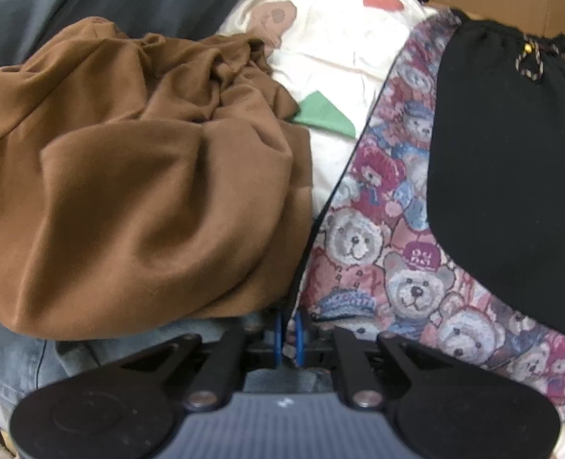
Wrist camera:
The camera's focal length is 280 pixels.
Locate a crumpled brown garment with one point.
Answer:
(x=135, y=179)
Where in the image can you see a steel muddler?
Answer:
Not visible.
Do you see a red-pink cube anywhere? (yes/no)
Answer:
No.
is there a teddy-bear print garment here
(yes/no)
Answer:
Yes.
